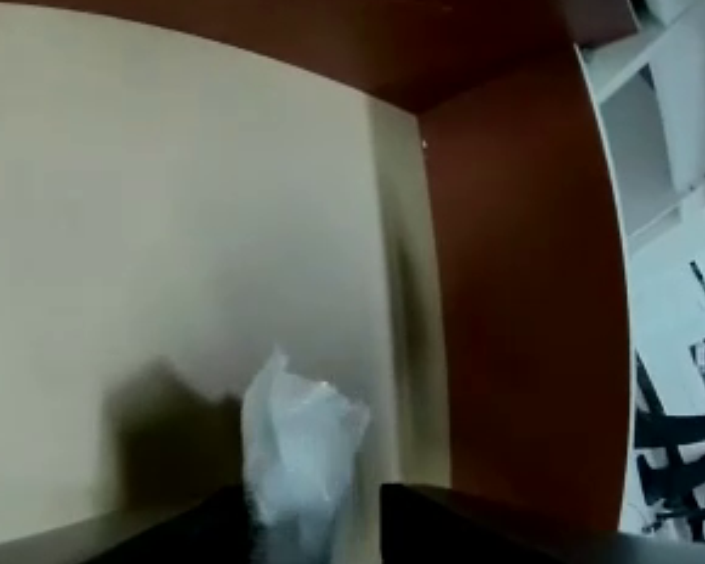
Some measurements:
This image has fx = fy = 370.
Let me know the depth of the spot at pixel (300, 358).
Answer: approx. 0.150 meters
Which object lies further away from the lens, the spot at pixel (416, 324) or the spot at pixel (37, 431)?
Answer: the spot at pixel (416, 324)
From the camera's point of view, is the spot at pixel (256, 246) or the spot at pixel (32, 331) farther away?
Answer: the spot at pixel (256, 246)
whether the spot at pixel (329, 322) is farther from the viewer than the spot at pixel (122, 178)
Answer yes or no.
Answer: yes
